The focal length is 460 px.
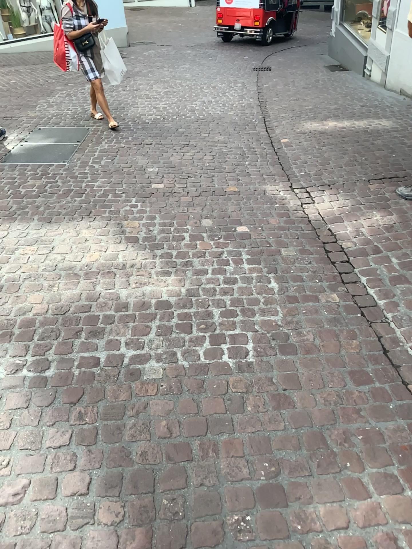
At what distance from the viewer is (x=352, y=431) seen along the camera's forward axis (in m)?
1.73

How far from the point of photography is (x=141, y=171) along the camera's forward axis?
412cm

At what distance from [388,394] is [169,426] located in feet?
2.97

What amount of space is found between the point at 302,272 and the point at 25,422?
1.66 meters

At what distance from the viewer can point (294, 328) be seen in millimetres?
2244

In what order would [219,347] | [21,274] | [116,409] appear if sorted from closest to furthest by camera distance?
[116,409], [219,347], [21,274]

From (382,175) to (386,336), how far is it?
208 centimetres

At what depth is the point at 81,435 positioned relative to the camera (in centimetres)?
172

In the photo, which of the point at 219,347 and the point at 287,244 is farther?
the point at 287,244

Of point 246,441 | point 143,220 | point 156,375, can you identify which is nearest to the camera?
point 246,441

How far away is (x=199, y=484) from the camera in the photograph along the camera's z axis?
60.7 inches

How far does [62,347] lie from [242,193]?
208cm

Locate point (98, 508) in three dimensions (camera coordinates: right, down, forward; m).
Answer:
(-0.34, 0.77, 1.48)

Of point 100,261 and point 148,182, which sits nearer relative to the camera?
point 100,261

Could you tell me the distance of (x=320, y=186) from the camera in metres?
3.76

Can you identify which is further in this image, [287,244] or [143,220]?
[143,220]

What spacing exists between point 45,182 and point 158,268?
178 cm

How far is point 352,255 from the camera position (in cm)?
282

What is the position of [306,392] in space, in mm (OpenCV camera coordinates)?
(422, 514, 1895)

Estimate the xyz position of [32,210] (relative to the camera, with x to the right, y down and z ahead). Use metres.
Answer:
(-1.30, -0.44, 3.43)

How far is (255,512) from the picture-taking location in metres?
1.46

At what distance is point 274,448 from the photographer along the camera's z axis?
1.66 m

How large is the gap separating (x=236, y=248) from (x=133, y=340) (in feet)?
3.38
